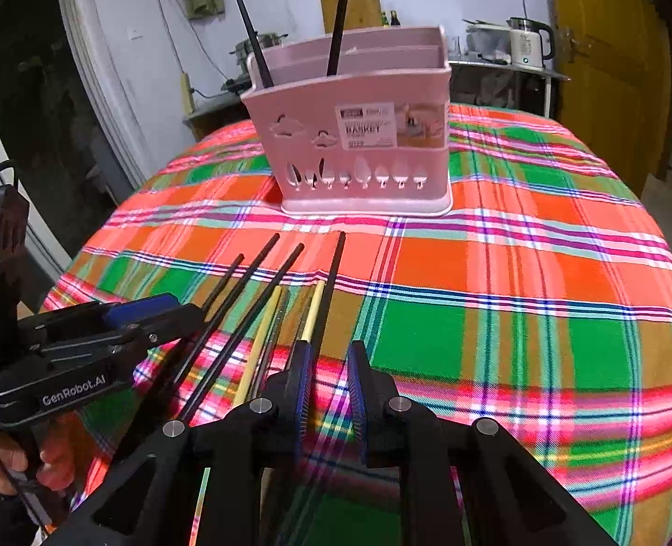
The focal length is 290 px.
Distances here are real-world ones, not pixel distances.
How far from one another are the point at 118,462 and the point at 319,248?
20.6cm

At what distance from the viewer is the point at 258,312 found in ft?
0.573

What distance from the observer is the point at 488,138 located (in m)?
0.275

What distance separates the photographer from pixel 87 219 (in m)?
2.020

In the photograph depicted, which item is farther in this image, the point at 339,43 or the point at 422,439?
the point at 339,43

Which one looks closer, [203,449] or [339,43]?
[203,449]

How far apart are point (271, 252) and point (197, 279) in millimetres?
65

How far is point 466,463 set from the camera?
0.061 metres

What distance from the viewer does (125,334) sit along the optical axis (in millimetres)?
113

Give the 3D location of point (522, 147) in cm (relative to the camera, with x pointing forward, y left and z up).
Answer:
(25.7, -21.8, 14.6)

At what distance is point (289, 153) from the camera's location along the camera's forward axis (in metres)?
0.202

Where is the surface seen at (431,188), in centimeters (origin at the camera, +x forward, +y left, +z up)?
(19.6, -7.1, 6.2)

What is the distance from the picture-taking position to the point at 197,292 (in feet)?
0.650

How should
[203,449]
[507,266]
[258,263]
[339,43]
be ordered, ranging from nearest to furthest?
[203,449] → [339,43] → [507,266] → [258,263]

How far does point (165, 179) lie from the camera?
39.3 centimetres

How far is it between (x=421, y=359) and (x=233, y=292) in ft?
0.419

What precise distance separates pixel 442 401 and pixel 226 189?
0.291 metres

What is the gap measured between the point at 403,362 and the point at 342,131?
0.489ft

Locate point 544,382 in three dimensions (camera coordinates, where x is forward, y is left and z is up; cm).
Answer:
(10.4, -10.2, -5.2)

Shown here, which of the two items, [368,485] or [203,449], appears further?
[368,485]

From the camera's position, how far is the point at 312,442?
114 mm

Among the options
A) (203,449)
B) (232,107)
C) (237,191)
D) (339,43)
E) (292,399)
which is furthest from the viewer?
(232,107)

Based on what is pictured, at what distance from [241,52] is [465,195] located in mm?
1435
